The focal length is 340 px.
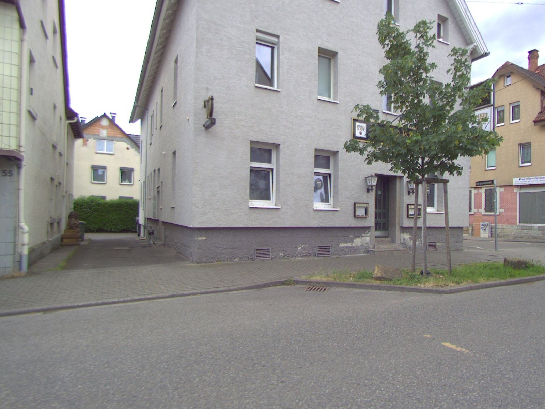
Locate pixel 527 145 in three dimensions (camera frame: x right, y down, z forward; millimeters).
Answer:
(17322, -3834, 21875)

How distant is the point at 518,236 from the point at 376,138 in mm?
19638

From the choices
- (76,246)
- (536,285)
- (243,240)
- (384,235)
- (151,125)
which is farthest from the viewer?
(151,125)

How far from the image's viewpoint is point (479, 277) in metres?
7.21

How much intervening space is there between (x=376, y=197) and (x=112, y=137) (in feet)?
102

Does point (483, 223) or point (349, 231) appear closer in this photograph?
point (349, 231)

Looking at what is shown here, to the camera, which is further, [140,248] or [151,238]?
[151,238]

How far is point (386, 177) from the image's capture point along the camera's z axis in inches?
493

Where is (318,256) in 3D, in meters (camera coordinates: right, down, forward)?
(1.44, 1.54, 10.35)

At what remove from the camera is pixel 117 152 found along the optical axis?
1403 inches

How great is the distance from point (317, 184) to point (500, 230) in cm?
1948

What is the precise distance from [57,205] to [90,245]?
253 cm

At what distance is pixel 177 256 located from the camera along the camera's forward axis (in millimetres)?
10207

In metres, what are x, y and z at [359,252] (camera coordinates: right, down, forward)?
(2.95, 1.55, 11.16)

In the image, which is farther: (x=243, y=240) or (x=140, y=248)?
(x=140, y=248)

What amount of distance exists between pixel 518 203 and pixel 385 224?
16.3 m

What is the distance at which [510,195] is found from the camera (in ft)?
75.0

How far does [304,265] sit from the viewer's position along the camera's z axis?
29.0 ft

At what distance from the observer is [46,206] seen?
12.5 meters

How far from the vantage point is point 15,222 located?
7.83m

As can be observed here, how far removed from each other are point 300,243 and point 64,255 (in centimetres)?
744

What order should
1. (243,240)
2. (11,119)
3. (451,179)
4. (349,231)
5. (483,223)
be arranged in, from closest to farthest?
(11,119) → (243,240) → (349,231) → (451,179) → (483,223)

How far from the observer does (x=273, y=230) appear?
1007 cm
